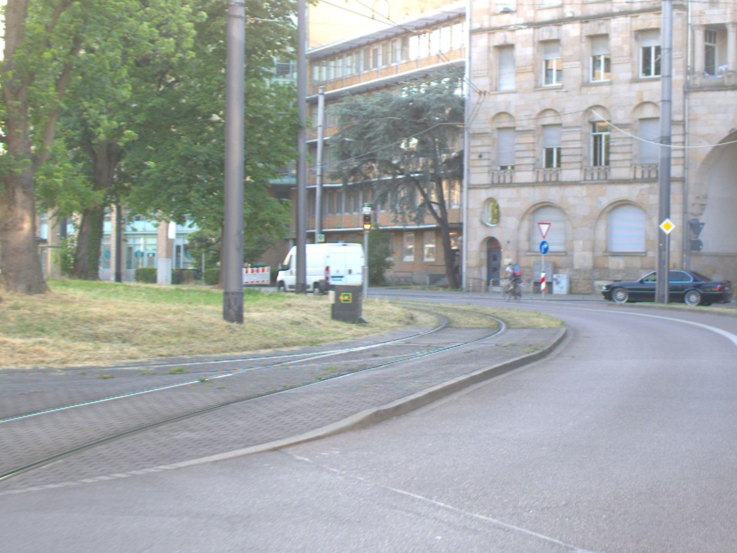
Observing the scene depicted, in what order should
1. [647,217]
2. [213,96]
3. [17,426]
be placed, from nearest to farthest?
[17,426] < [213,96] < [647,217]

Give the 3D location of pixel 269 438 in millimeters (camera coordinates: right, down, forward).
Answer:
(-865, 1411, 14547)

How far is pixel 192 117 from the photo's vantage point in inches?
2323

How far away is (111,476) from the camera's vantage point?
39.3ft

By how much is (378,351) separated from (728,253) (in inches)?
2046

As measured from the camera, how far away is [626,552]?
9.34 m

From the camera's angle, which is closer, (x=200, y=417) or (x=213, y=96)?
(x=200, y=417)

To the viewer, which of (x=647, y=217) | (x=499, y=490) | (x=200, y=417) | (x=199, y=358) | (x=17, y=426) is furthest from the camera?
(x=647, y=217)

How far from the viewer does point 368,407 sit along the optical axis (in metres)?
17.5

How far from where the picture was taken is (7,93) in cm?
3499

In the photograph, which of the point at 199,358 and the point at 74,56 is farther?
the point at 74,56

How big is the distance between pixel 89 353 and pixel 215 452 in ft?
37.4

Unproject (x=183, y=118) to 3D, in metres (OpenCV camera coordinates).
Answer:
(-6.59, -5.57, 58.92)

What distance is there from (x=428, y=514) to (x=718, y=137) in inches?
2695

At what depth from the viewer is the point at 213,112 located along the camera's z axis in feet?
194

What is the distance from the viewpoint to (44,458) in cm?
1316

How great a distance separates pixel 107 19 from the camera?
3545 centimetres

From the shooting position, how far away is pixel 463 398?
19.8 m

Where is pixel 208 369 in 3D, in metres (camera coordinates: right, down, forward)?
(-2.34, 1.35, 24.33)

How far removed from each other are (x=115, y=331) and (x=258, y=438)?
13.1 meters

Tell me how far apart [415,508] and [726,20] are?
69.1m

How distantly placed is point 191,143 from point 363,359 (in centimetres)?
3130

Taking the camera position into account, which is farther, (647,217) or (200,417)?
(647,217)
